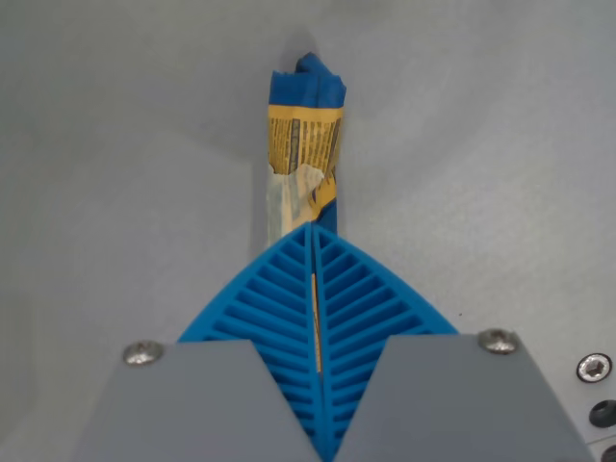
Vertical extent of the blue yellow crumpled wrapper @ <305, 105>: 4 cm
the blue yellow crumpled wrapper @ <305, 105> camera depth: 21 cm
